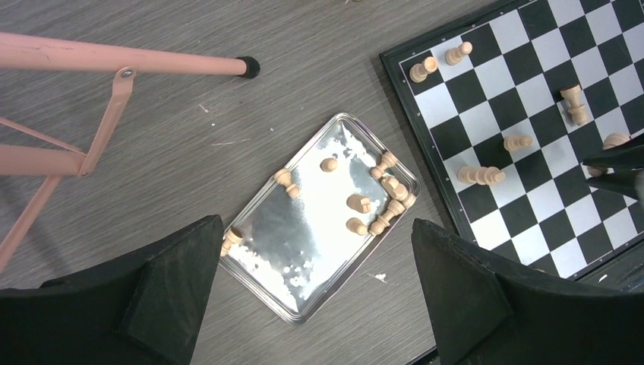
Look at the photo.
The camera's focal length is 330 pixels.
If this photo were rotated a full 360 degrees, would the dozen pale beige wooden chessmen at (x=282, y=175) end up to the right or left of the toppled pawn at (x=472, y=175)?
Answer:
Left
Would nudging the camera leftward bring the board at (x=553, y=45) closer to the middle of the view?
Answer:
No
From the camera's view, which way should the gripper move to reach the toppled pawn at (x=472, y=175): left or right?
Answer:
Right
